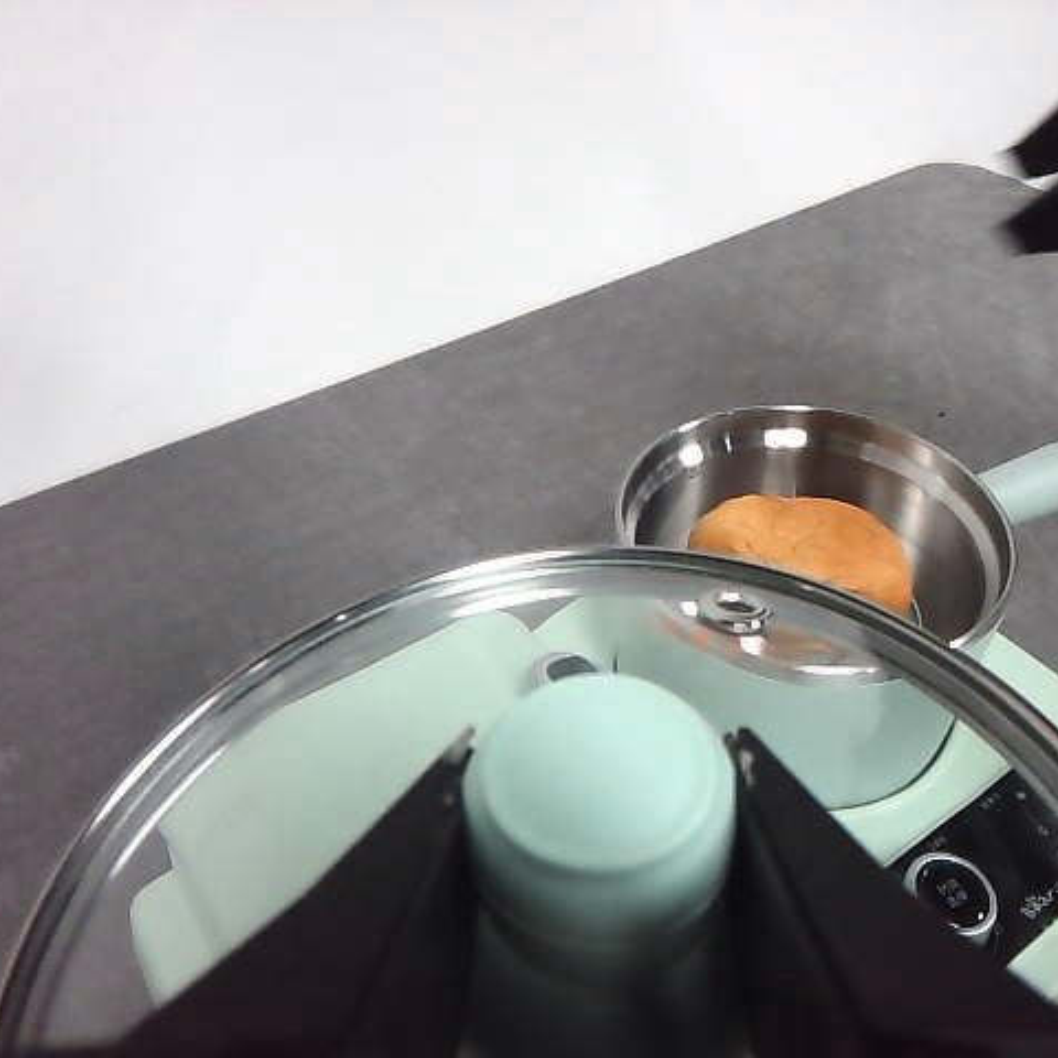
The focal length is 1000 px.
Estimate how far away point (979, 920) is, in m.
0.34
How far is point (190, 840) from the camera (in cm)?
15.9
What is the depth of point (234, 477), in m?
0.64
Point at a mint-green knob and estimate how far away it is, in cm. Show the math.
Position in the image: (600, 783)
Edge pixels: (599, 675), (599, 951)
Size in the image = 951 - 675 = 276 px
Real size ≈ 3.1 cm
Depth = focal length * real size / size in the image = 1000 * 3.1 / 276 = 11.2 cm
